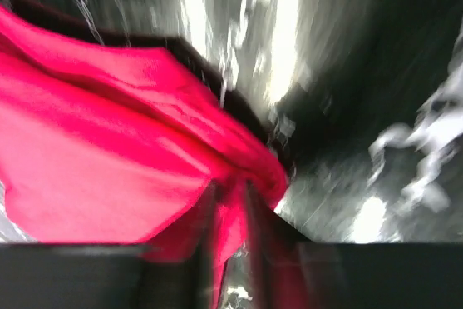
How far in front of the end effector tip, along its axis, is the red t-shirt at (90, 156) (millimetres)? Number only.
24
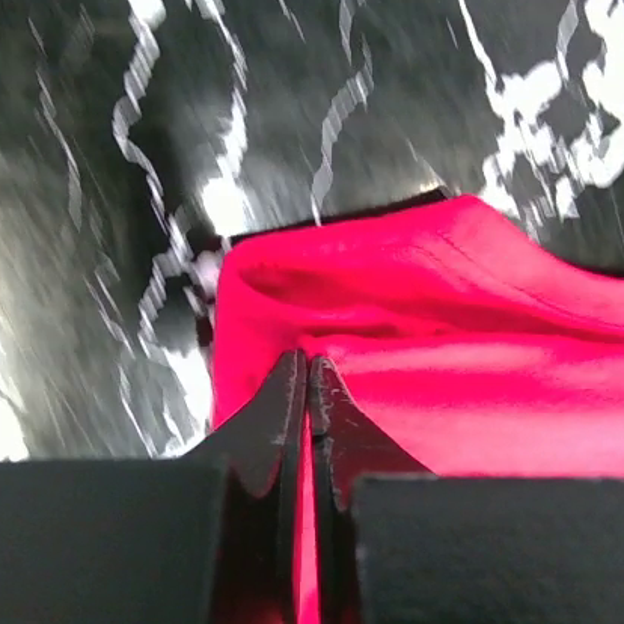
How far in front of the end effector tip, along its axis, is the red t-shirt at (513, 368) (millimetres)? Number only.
24
